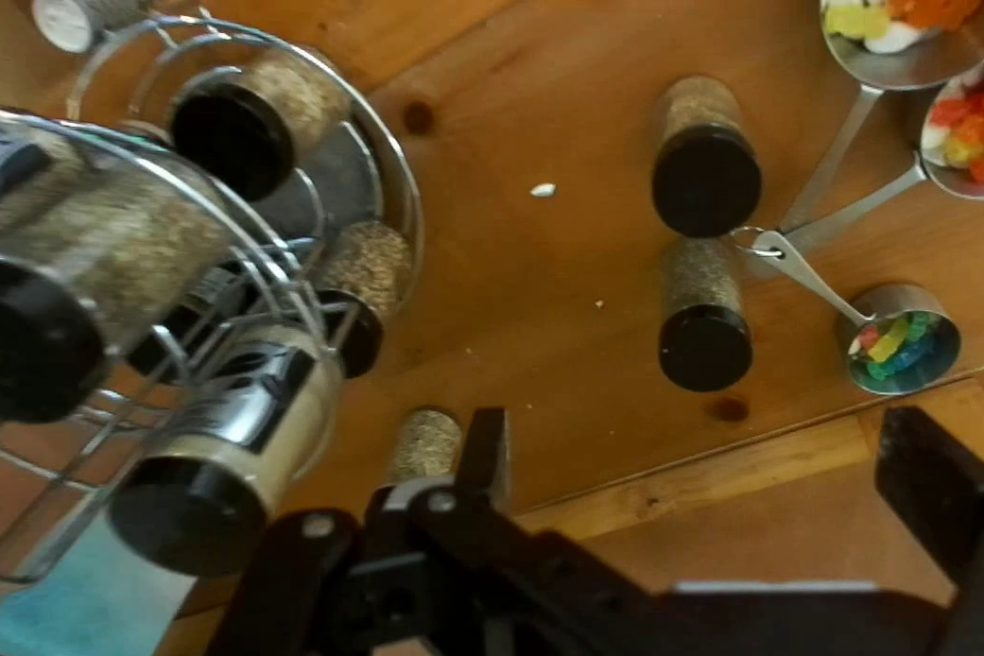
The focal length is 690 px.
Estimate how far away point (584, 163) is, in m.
0.373
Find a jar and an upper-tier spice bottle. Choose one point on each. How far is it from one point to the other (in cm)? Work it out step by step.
Jar: pixel (195, 502), depth ≈ 22.4 cm
Upper-tier spice bottle: pixel (253, 121), depth ≈ 28.3 cm
Offset across the image ≈ 14.3 cm
Depth offset = 28.3 − 22.4 = 5.9 cm
Distance = √(offset across the image² + depth offset²) = √(14.3² + 5.9²) = 15.5 cm
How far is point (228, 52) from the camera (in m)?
0.356
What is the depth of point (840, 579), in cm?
35.8
